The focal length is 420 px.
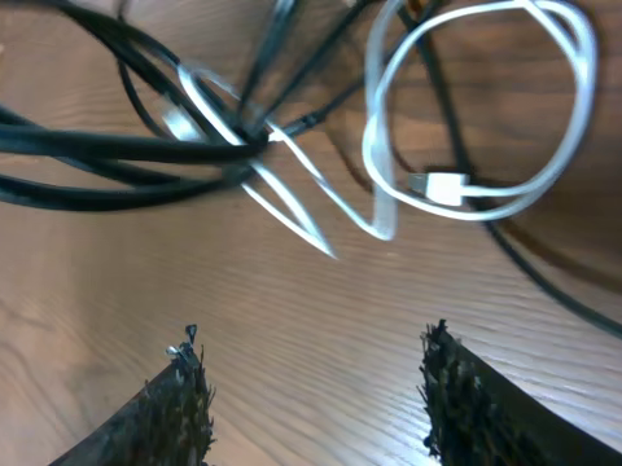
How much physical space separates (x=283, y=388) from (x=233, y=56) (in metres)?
0.228

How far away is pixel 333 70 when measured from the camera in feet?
0.790

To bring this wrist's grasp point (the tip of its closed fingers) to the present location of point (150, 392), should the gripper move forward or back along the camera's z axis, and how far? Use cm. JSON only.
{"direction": "back", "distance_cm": 2.1}

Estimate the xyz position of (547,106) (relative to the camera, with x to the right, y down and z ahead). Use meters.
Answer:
(0.095, -0.051, 0.169)

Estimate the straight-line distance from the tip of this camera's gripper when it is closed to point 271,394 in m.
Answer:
0.156

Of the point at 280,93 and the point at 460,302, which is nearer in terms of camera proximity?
the point at 460,302

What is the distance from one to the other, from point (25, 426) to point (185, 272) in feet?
1.053

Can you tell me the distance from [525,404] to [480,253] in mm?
122

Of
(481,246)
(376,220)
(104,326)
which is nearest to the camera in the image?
(481,246)

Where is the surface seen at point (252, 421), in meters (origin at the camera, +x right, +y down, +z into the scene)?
(-0.035, 0.110, 0.245)

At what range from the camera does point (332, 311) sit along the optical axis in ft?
0.724

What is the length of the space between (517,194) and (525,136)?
0.95 inches

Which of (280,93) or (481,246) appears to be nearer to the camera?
(481,246)

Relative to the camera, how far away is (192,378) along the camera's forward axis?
89mm

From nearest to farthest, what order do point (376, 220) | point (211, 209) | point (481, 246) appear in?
point (481, 246), point (376, 220), point (211, 209)

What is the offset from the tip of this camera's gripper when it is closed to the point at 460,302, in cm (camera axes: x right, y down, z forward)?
(6.6, -0.5, 8.6)

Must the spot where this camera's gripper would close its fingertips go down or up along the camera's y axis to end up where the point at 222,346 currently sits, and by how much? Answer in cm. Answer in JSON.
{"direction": "down", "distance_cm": 3.8}

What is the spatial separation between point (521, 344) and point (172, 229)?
0.247 m

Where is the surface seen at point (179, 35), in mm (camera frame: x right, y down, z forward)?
(-111, -168, 351)

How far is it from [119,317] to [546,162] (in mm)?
330

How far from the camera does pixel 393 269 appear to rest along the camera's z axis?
20.2 centimetres

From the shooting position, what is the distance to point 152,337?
319mm

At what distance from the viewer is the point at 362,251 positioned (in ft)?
0.702

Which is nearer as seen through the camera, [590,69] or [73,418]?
[590,69]

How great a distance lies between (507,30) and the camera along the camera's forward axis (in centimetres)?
18.3

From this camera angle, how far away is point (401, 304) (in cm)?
19.7

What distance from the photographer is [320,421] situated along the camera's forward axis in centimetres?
21.6
